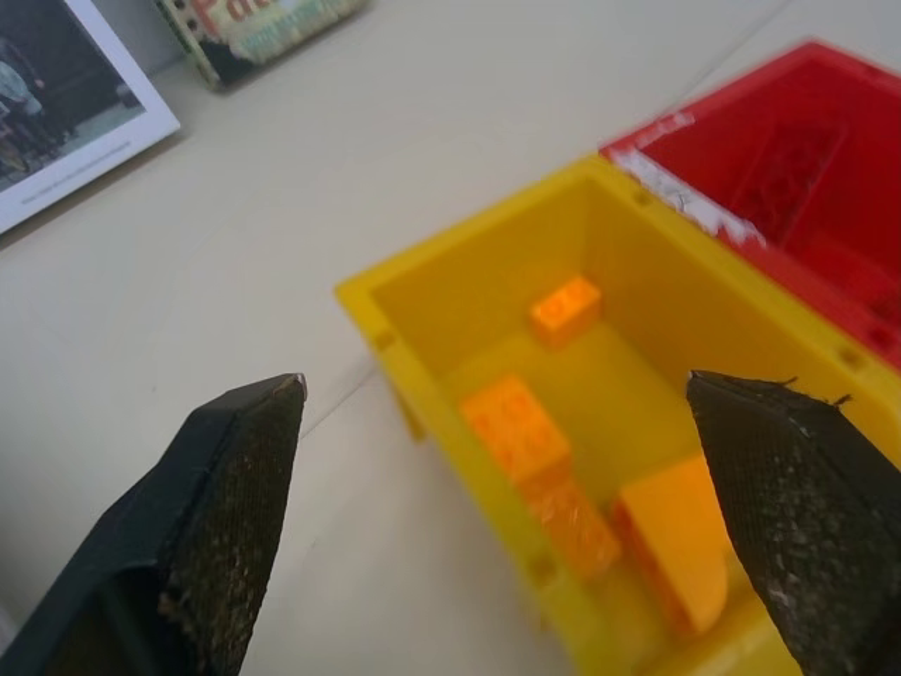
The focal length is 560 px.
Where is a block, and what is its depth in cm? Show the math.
Location: (561, 316)
Edges: (537, 334), (596, 289)
Apparent size = sqrt((596 - 537)^2 + (334 - 289)^2) = 74 px
Physical size ≈ 3.4 cm
Distance from the camera = focal length * physical size / apparent size = 560 * 3.4 / 74 = 25.7 cm
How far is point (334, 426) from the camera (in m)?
0.262
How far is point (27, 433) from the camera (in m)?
0.296
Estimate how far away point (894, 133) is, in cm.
22.5
